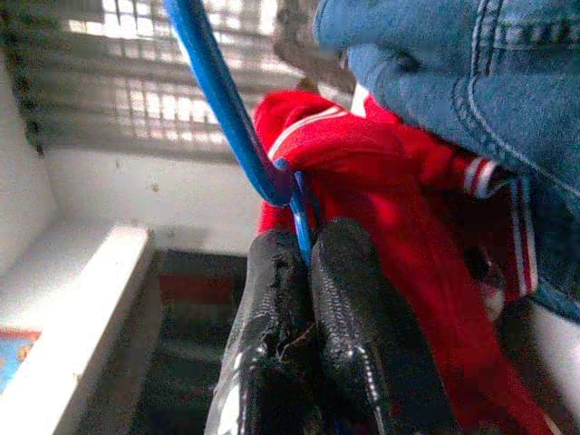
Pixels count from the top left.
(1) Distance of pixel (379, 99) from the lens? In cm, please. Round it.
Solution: It's 19 cm away.
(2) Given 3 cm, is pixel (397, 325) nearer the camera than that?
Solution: No
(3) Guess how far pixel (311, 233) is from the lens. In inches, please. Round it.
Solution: 3 in.
